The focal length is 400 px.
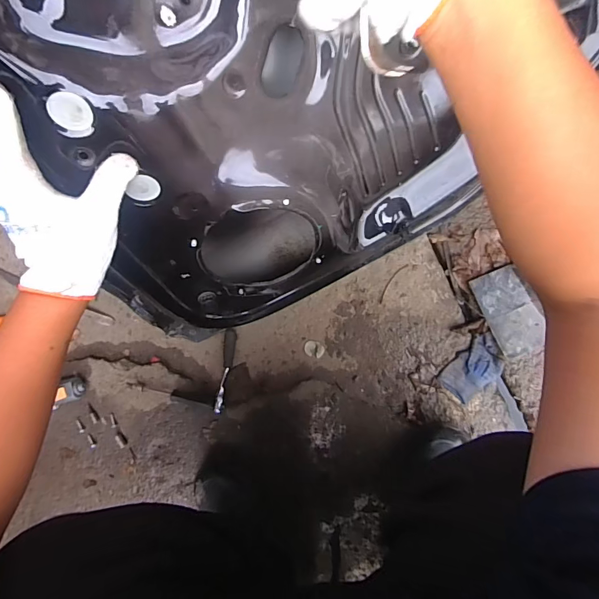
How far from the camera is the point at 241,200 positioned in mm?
413

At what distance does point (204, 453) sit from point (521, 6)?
2.394 ft

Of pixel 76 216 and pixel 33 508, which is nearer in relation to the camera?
pixel 76 216

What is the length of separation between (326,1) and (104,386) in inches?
28.21

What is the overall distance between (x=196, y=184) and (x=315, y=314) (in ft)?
1.227

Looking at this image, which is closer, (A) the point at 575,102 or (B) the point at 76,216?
(A) the point at 575,102

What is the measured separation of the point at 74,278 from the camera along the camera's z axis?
362 millimetres

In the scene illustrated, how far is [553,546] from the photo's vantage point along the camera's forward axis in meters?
0.196

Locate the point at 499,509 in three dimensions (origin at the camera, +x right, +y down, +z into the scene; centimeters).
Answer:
(11.6, 12.2, 23.3)

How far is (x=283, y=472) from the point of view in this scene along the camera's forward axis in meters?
0.688

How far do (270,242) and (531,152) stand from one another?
41.3 cm

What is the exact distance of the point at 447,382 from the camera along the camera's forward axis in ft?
2.222

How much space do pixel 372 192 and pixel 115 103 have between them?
0.294 m

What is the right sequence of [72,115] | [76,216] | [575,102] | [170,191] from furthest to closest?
[170,191]
[76,216]
[72,115]
[575,102]

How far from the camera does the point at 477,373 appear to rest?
66.3 centimetres

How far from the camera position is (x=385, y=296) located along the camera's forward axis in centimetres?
69.0

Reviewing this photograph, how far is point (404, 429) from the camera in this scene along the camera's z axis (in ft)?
2.179

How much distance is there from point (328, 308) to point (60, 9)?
0.527m

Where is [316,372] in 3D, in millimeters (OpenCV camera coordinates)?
(31, 129, 709)

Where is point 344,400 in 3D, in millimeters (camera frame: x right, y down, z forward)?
(77, 174, 692)

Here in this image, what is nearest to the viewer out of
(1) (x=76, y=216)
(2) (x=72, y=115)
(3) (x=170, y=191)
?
(2) (x=72, y=115)

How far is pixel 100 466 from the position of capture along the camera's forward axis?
74.7 centimetres
